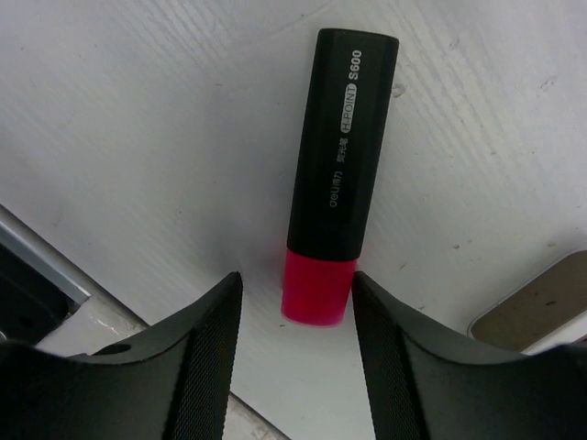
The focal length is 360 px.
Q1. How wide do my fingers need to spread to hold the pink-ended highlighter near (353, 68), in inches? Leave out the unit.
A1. 1.0

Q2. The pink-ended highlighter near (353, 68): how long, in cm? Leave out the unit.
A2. 10.2

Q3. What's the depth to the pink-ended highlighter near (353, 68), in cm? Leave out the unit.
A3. 10.0

